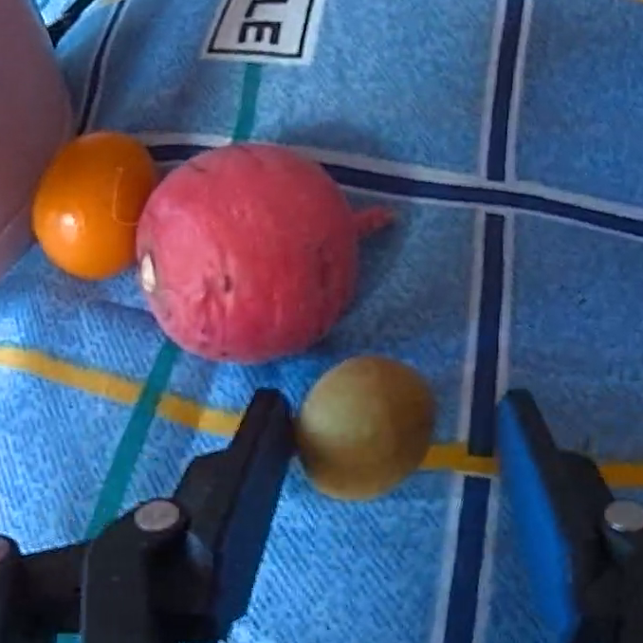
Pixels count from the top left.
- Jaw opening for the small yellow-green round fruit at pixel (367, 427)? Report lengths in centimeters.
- Around 2.7 centimeters
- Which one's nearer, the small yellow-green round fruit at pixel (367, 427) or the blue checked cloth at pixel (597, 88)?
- The small yellow-green round fruit
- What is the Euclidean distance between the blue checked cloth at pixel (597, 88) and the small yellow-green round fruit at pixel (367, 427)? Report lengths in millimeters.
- Around 128 millimeters
